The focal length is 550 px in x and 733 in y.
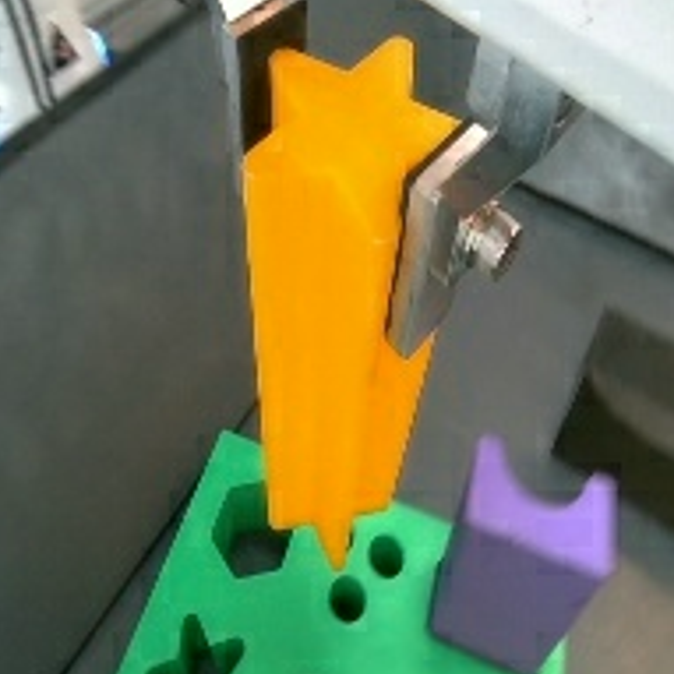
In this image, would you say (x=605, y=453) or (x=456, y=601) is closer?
(x=456, y=601)

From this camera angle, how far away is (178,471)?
398mm

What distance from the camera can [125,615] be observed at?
14.12 inches

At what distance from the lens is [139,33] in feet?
2.754

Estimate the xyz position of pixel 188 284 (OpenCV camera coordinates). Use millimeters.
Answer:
(-113, -30, 416)

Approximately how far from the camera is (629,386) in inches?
18.27

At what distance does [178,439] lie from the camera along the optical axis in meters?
0.400

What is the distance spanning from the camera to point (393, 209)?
12.6cm

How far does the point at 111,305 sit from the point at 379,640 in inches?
9.51

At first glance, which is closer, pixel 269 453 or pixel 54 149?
pixel 269 453

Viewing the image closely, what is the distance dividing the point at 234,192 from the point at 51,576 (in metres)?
0.252

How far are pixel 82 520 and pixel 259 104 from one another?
0.291 meters

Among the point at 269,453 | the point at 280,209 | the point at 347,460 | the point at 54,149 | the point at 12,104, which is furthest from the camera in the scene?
the point at 12,104

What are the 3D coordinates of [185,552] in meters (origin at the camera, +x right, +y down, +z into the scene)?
(-0.094, 0.100, 0.334)

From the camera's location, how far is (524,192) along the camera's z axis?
1.986ft

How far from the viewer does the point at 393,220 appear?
4.94 inches

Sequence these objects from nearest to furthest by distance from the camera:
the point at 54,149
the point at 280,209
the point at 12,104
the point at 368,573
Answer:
the point at 280,209 → the point at 368,573 → the point at 54,149 → the point at 12,104

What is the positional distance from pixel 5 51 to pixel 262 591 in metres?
0.429

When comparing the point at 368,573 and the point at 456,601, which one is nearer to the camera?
the point at 456,601

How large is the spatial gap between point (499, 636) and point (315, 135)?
0.777 ft

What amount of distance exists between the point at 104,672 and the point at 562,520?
0.284m

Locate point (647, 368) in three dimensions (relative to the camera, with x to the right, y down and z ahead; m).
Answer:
(0.249, 0.019, 0.458)

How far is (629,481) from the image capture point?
0.407 metres
